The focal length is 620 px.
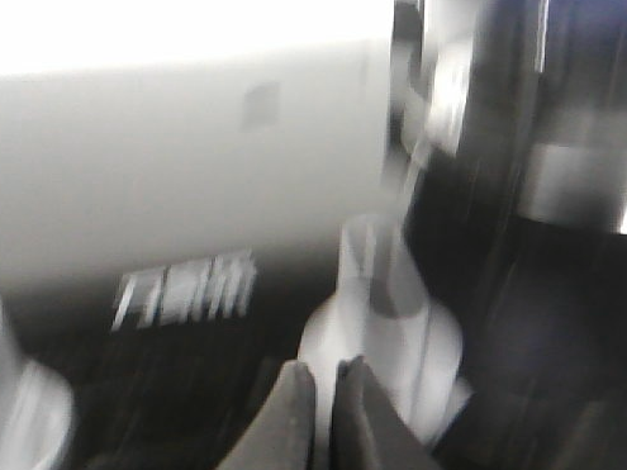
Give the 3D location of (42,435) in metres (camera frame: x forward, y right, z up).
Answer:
(0.156, -0.066, -0.049)

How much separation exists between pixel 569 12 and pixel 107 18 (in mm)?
393

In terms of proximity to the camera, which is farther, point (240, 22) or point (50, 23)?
point (240, 22)

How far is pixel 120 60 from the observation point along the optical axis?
0.521m

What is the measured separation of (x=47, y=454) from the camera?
15.3 centimetres

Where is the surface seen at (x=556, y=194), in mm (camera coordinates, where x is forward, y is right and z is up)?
(293, 115, 19)

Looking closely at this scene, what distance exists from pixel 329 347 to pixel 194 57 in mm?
392

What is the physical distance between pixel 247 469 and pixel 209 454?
10.8 cm

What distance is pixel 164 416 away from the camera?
0.618ft

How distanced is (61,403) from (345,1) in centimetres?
48.9

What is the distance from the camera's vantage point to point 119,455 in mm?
176

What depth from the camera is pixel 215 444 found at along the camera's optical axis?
0.593 ft

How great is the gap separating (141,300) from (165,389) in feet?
0.163

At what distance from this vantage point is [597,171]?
0.936 ft

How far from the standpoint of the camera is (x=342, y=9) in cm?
57.6

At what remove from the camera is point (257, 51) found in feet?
1.830

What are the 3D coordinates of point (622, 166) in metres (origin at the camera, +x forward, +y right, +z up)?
(0.283, 0.141, 0.031)

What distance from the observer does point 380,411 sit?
93 millimetres

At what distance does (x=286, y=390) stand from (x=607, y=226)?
0.778 ft
